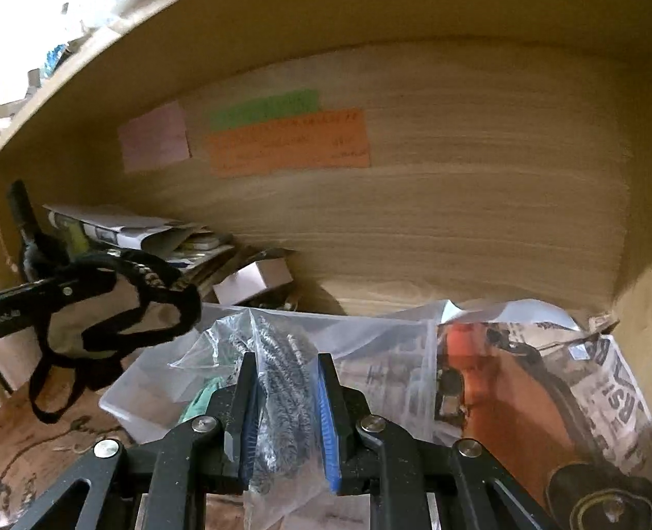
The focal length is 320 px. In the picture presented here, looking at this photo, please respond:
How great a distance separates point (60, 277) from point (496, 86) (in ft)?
1.274

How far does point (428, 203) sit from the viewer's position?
12.81 inches

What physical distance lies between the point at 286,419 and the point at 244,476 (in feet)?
0.155

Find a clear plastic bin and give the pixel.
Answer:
(149, 387)

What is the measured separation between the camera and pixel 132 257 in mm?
167

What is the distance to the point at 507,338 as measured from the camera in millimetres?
348

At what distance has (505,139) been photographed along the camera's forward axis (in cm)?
26.6

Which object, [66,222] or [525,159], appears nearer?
[525,159]

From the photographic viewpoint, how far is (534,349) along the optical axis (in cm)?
32.6

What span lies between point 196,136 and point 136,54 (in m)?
0.223

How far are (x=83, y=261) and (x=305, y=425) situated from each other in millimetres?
155

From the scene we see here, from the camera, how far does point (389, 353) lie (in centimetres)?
30.2

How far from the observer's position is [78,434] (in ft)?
0.772

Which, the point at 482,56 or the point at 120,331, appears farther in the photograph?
the point at 482,56

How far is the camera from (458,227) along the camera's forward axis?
1.063ft

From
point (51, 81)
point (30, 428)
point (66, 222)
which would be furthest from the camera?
point (66, 222)

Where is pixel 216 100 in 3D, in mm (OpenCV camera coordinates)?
(-129, -207, 340)

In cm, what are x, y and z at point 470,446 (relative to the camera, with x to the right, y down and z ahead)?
(3.9, 4.5, 6.6)
